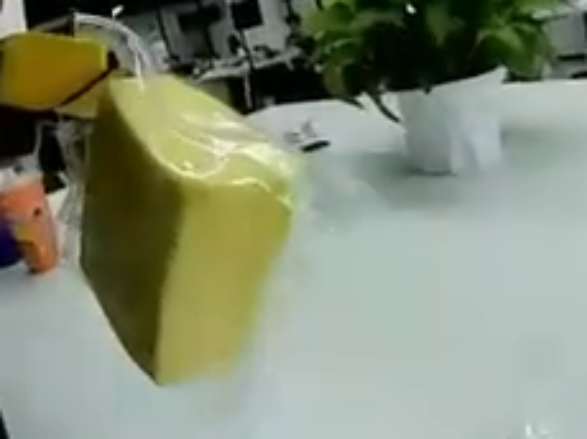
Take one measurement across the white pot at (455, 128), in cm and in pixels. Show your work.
Physical size ~ 12.9 cm
Edge pixels: (406, 135), (497, 117)
Size in pixels = sqrt((497 - 406)**2 + (135 - 117)**2) = 93 px
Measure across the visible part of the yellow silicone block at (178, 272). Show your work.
Physical size ~ 9.7 cm
Edge pixels: (165, 382), (201, 93)
Size in pixels = sqrt((201 - 165)**2 + (382 - 93)**2) = 291 px
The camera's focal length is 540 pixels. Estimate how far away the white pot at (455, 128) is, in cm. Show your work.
Distance = focal length * physical size / size in pixels = 540 * 12.9 / 93 = 74.9 cm
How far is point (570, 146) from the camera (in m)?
0.670
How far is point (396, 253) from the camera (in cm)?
53.8
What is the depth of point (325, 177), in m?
0.883
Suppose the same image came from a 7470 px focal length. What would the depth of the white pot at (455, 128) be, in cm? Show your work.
Distance = focal length * physical size / size in pixels = 7470 * 12.9 / 93 = 1036.2 cm
